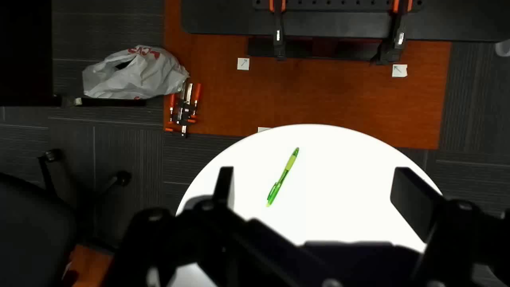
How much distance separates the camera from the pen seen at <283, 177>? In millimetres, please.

594 millimetres.

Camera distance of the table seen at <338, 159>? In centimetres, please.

57.5 centimetres.

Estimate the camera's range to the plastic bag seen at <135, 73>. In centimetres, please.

108.9 centimetres.

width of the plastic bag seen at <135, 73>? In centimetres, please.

21.8 centimetres.

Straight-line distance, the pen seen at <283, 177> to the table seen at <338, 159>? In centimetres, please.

11.6 centimetres.

